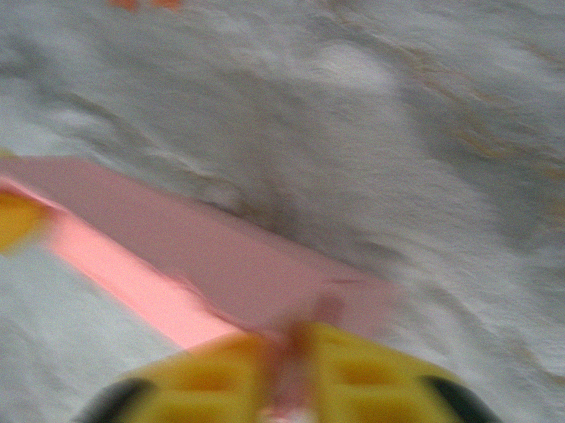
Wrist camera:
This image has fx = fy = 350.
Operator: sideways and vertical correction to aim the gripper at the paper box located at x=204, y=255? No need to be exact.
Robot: 0.02 meters left, 0.02 meters up
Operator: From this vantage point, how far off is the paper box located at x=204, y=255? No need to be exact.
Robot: 0.10 meters
